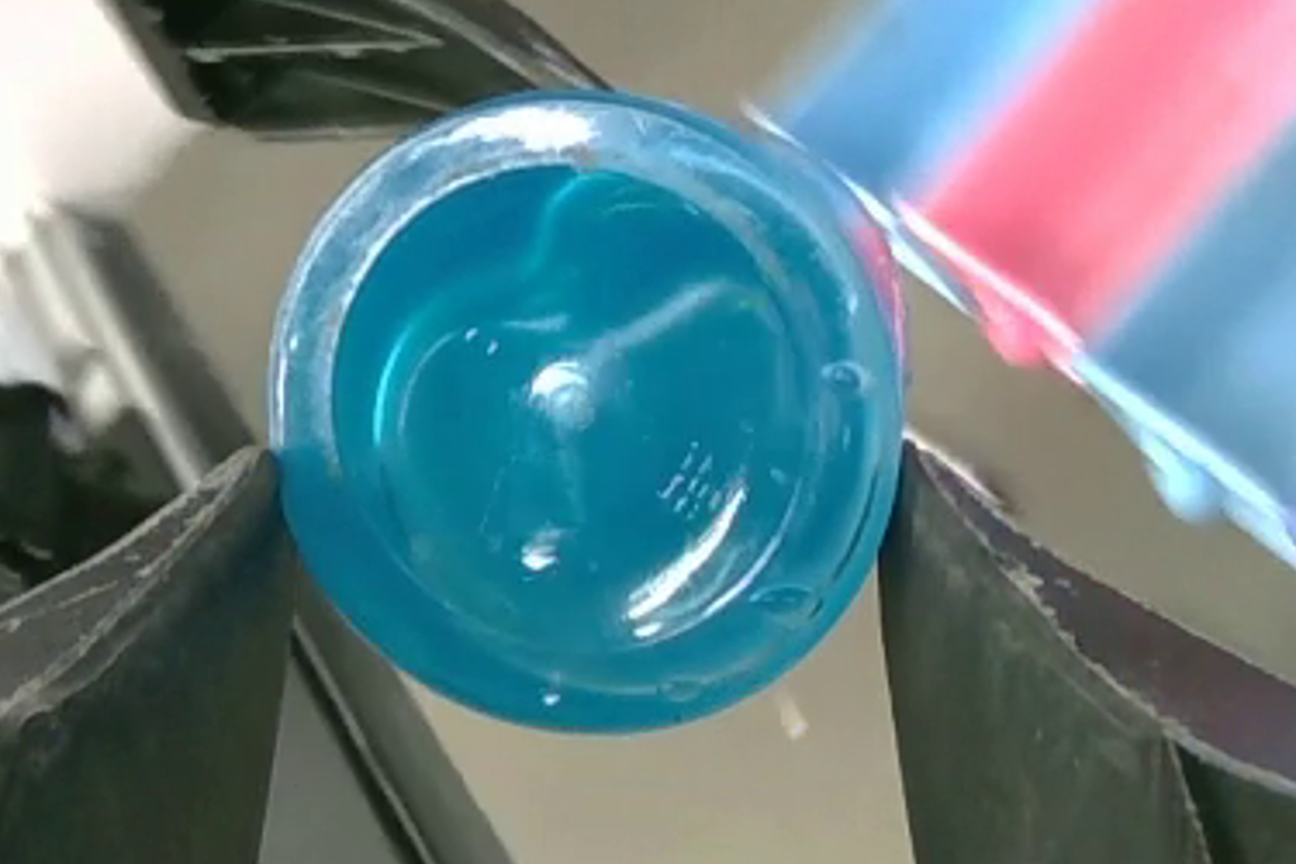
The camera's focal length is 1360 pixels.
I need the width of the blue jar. I'd estimate 2.5 inches.
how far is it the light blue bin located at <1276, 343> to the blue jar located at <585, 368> Around 14.2 inches, point to point.
